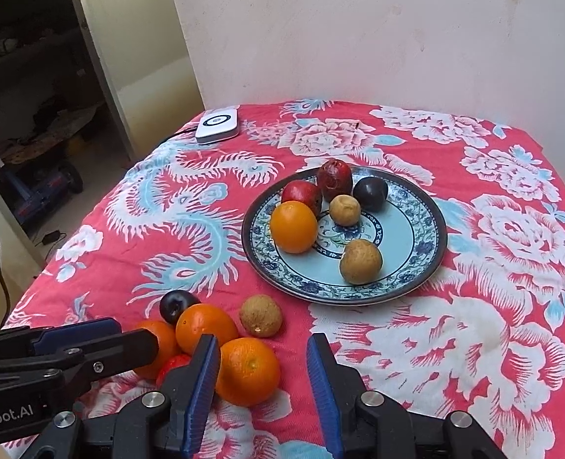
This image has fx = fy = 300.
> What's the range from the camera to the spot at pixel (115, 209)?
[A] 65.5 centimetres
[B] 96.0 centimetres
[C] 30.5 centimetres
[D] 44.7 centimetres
C
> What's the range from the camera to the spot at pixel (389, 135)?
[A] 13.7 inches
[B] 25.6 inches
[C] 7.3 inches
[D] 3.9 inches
A
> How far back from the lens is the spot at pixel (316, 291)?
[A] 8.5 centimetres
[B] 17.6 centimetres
B
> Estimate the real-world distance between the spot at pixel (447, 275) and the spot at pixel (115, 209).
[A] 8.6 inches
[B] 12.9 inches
B
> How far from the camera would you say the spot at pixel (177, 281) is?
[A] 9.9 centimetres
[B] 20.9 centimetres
B
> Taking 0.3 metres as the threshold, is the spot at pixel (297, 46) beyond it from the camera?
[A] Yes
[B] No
A
